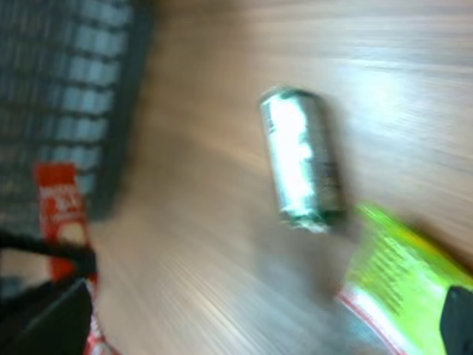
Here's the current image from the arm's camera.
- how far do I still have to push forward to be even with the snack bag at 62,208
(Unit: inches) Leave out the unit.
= 6
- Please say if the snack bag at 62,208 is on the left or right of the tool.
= left
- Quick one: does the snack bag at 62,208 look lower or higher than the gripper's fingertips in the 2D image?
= higher
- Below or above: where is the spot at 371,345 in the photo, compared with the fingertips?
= below
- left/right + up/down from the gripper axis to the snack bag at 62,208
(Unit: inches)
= 6 to the left and 3 down
